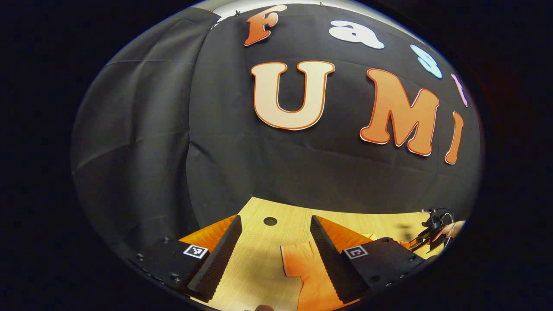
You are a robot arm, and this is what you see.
The surface at [301, 106] appears at a camera distance of 0.466 metres.
Looking through the camera, the surface at [257, 236] is about 0.443 metres away.
In camera coordinates, the surface at [264, 133] has a depth of 0.576 metres.
